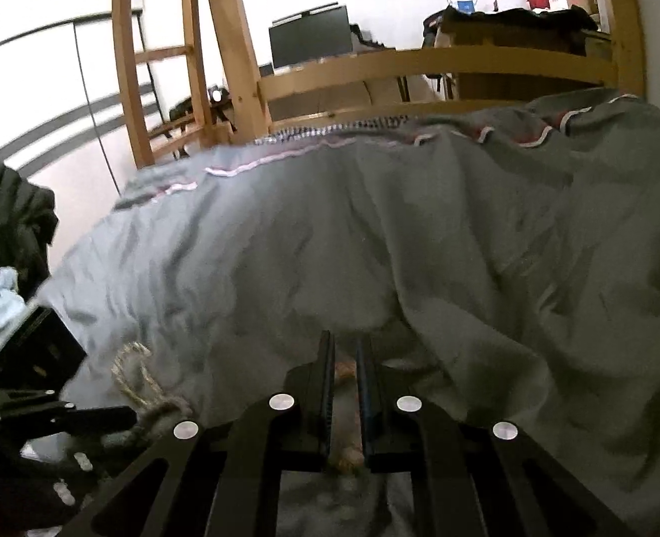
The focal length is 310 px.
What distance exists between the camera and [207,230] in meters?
0.353

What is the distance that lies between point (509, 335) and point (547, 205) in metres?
0.163

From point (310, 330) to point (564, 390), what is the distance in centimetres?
15.9

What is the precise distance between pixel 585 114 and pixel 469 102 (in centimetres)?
40.7

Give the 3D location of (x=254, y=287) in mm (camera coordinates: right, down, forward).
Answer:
(-62, 16, 251)

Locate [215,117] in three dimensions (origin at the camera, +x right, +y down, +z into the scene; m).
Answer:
(-0.735, -0.948, 1.692)

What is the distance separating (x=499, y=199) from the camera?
0.806 ft

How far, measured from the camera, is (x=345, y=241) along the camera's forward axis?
27.0 cm

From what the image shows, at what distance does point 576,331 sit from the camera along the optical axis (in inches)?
5.18

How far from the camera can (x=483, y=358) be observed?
0.128 metres

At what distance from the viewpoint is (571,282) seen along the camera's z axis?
16.1 cm

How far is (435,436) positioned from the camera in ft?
0.204

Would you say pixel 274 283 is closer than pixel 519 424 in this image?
No

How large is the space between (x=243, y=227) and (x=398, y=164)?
190 millimetres

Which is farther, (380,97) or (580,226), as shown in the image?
(380,97)

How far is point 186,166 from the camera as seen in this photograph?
576mm

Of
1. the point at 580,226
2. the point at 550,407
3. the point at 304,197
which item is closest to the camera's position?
the point at 550,407

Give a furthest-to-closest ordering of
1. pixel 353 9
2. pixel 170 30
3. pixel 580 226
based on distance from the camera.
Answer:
pixel 170 30, pixel 353 9, pixel 580 226

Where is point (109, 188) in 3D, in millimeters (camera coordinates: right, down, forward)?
(-1644, -585, 1814)

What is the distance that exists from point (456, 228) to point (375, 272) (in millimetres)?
71

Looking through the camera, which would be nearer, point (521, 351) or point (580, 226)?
point (521, 351)

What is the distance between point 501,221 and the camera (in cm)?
22.0

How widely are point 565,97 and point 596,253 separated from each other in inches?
13.23
